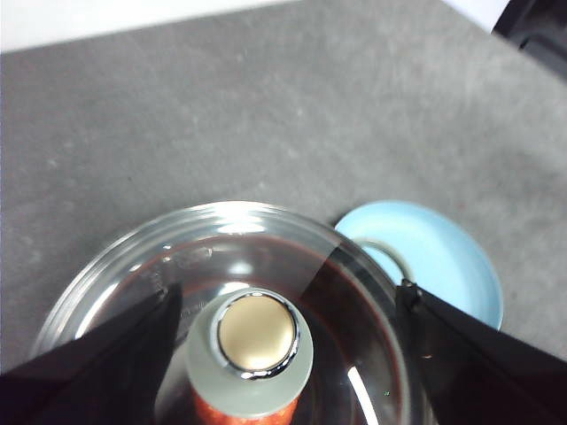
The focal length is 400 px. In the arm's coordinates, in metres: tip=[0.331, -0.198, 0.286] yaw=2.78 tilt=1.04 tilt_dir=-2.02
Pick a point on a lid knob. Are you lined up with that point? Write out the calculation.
Lid knob: at (255, 341)
Where the gripper would land if lowered vertically: (265, 370)
Gap right in the picture ≈ -0.005 m
Gap up in the picture ≈ 0.013 m
Picture right, in the arm's axes = (cos(yaw), sin(yaw)) = (cos(2.78), sin(2.78)) = (-0.935, 0.354)
Picture up, in the arm's axes = (-sin(yaw), cos(yaw)) = (-0.354, -0.935)
Move = gap right · picture right + gap up · picture up = -0.005 · (-0.935, 0.354) + 0.013 · (-0.354, -0.935) = (0.000, -0.014) m
Target = tip + move = (0.331, -0.198) + (0.000, -0.014) = (0.331, -0.212) m
Distance to move = √(0.000² + (-0.014)²) = 0.014 m
Lined up (within 0.02 m)? 0.014 < 0.02, so yes
